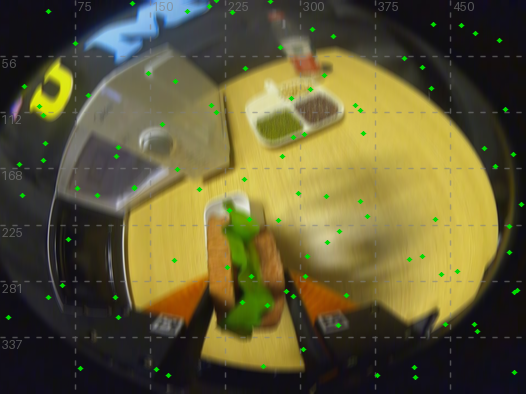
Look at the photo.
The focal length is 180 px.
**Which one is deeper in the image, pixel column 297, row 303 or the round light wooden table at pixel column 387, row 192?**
The round light wooden table at pixel column 387, row 192

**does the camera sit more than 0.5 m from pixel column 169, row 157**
No

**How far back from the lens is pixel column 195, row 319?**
0.069 m

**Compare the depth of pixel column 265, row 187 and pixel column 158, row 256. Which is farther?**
Pixel column 158, row 256

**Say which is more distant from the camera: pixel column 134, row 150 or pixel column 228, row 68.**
Pixel column 228, row 68

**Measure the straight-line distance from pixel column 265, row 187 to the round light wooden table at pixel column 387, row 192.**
0.172 m

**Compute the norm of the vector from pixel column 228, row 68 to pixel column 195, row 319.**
0.627 m

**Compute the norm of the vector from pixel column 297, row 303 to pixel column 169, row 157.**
0.244 m

